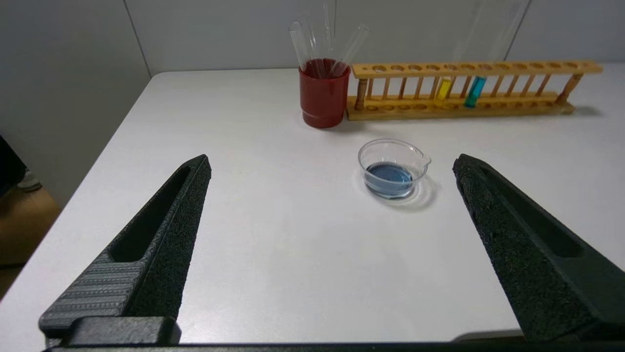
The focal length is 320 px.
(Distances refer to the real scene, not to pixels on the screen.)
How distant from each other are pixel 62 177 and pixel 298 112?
2.696ft

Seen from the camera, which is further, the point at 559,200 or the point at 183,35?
the point at 183,35

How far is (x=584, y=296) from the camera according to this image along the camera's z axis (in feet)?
0.213

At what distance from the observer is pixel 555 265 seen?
72mm

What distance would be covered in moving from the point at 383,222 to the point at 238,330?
7.67 inches

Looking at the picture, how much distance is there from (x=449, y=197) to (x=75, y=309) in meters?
0.406

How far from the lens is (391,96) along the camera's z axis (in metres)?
0.569

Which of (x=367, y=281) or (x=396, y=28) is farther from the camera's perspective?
(x=396, y=28)

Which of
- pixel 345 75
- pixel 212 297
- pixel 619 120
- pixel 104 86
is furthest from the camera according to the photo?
pixel 104 86

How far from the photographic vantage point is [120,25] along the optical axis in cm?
63.4

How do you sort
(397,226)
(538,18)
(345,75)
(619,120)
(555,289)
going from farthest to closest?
(538,18), (619,120), (345,75), (397,226), (555,289)

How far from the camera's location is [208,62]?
688mm

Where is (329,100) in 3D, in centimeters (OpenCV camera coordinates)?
(3.2, -11.3, 48.9)

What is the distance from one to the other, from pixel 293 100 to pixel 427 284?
382mm

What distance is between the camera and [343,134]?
1.630 ft

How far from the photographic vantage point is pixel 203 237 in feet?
1.171

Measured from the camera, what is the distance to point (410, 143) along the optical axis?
485mm

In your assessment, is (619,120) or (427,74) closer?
(427,74)

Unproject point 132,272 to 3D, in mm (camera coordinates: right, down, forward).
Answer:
(-41, 22, 72)

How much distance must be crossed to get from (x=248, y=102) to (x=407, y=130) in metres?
0.279

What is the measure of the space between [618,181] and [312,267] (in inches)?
17.26

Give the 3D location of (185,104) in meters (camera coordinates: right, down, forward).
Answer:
(-0.221, -0.124, 0.562)

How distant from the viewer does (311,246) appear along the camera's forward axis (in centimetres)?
34.8
